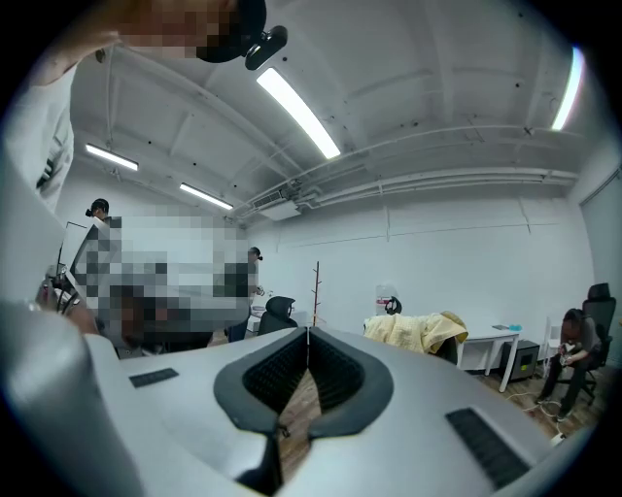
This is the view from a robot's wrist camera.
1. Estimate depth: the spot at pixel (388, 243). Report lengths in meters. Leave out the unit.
2.158
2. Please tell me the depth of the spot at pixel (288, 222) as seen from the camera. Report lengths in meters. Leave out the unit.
3.581
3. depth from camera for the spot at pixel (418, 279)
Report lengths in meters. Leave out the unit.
1.794
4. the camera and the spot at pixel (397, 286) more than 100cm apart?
yes
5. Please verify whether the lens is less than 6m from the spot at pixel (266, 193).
yes
